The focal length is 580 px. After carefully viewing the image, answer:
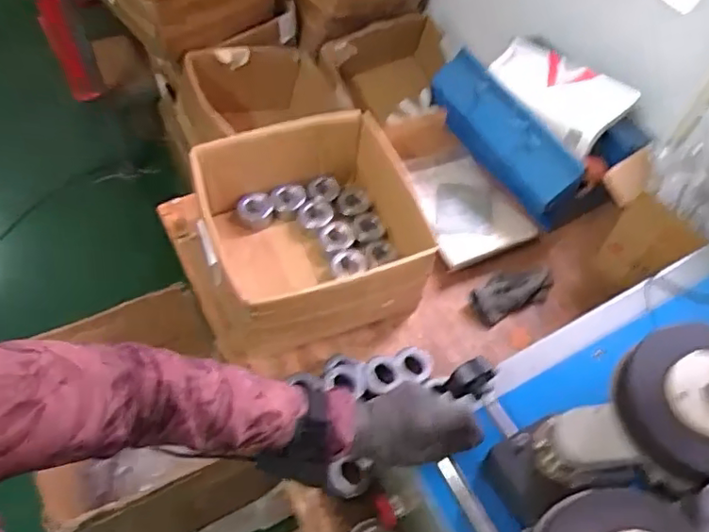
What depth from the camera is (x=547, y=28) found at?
4.749 ft

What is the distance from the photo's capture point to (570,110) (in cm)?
108.4

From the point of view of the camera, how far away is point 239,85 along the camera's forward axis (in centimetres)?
136.4

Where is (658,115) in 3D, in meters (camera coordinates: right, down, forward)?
(0.543, -0.268, 1.042)

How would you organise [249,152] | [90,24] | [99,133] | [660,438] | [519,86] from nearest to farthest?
[660,438] < [249,152] < [519,86] < [90,24] < [99,133]

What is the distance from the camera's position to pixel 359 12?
4.440 feet

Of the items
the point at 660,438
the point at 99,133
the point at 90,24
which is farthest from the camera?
the point at 99,133

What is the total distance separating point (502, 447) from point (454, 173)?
2.176 feet

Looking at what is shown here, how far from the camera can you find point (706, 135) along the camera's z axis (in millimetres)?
986

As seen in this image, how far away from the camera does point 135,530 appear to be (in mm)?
923

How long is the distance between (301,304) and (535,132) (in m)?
0.51

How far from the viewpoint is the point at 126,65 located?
1.81 metres

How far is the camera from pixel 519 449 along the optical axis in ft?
2.02

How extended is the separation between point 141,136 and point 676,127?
1548 mm

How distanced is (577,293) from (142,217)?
4.795 ft

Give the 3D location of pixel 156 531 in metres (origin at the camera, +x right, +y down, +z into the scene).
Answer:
(-0.333, 0.448, 0.985)

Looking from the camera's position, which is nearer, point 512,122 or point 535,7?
point 512,122

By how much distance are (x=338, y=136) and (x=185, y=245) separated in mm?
342

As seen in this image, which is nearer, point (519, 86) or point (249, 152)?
point (249, 152)

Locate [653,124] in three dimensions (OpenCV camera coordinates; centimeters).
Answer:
(53.9, -25.5, 105.1)

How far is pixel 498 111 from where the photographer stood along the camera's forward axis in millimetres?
1018

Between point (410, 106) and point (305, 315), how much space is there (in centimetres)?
84.5

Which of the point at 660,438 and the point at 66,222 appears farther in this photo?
the point at 66,222
